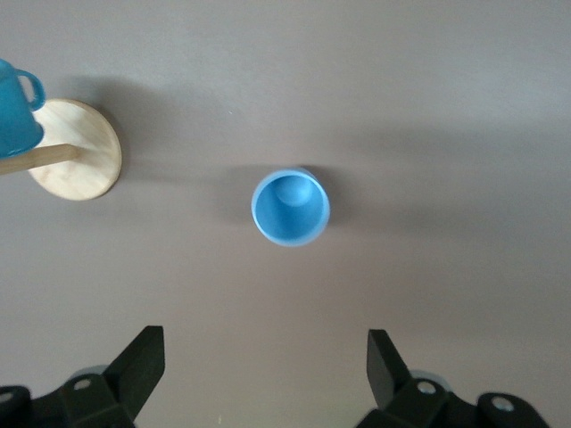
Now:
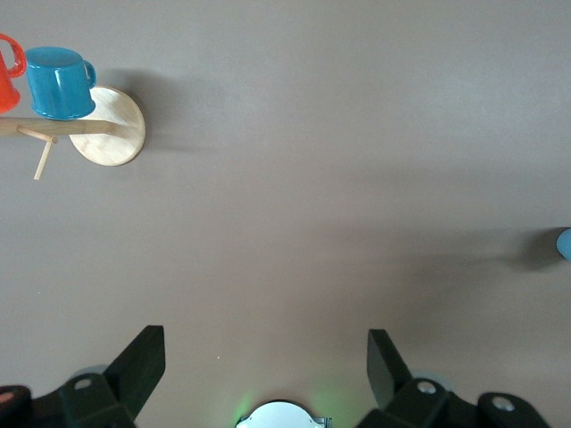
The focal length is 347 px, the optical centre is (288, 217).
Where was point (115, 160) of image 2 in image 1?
[84, 193]
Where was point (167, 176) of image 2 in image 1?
[151, 213]
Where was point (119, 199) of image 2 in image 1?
[92, 239]
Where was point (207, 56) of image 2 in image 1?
[199, 59]
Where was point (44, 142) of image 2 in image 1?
out of view
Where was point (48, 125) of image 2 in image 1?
out of view
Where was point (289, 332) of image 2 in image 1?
[304, 393]
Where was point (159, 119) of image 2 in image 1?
[138, 141]
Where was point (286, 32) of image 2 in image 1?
[306, 26]
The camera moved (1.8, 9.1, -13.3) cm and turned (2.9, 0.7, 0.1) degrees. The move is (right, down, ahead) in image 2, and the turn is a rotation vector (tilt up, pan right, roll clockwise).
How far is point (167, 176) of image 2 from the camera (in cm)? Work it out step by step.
In image 1: (151, 213)
Lens distortion: small
Without the rotation = (151, 213) rotated by (-2.9, -0.7, -0.1) degrees = (146, 231)
Parallax in y = 231 − 176 = 55 px
Pixels from centre = 231 − 217 = 14 px
Depth = (focal length × move down − pixels from centre × move ahead) / parallax = (347 × 9.1 − 14 × (-13.3)) / 55 = (3157.7 − (-186.2)) / 55 = 3343.9 / 55 = 60.8 cm
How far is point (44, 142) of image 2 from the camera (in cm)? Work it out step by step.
In image 1: out of view, so can't triangulate
Depth by eye ≈ 60.4 cm
